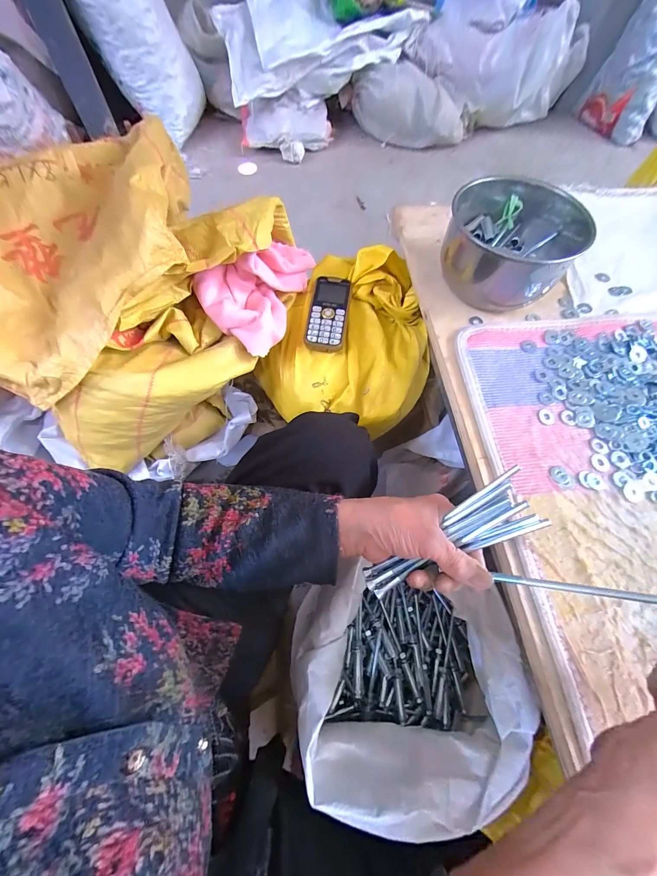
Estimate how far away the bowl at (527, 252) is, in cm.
42.3
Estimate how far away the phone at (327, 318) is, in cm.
49.0
